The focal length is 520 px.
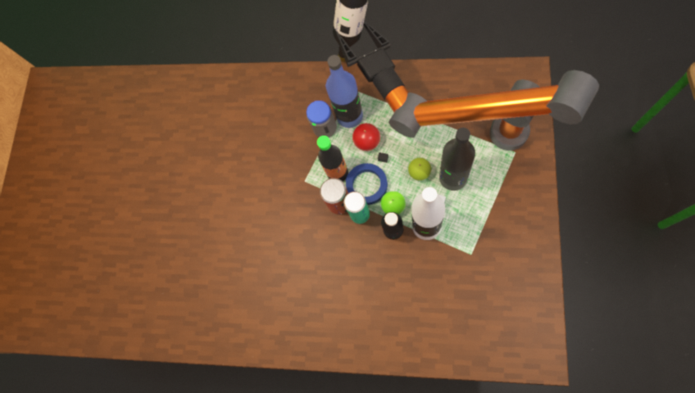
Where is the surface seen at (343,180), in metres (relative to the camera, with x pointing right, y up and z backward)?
(-0.010, 0.044, -1.432)

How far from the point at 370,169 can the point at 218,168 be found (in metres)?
0.438

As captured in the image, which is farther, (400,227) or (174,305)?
(174,305)

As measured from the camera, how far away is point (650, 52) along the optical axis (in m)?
2.078

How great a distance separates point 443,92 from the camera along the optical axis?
57.90 inches

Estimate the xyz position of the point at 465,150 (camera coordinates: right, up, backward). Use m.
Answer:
(0.265, 0.104, -1.170)

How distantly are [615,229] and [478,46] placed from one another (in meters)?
0.906

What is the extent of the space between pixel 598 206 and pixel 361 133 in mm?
1070

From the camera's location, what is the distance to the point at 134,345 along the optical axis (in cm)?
138.5

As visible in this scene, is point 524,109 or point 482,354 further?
point 482,354

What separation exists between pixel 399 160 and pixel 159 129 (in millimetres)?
718

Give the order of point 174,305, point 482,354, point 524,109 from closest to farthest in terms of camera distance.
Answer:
point 524,109
point 482,354
point 174,305

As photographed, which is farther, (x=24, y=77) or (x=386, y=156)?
(x=24, y=77)

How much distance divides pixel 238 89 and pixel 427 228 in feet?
2.383

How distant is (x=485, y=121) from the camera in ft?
4.699

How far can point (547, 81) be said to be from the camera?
4.728 ft

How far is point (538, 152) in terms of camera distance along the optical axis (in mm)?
1390

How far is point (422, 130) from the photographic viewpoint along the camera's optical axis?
56.95 inches

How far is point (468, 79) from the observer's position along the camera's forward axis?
4.830 feet

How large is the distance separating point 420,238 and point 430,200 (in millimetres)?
302

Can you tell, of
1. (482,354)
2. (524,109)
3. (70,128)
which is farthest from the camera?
(70,128)

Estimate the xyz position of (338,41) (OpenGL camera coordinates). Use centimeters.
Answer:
(-2.2, 40.2, -135.6)

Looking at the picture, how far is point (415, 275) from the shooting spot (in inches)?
52.88
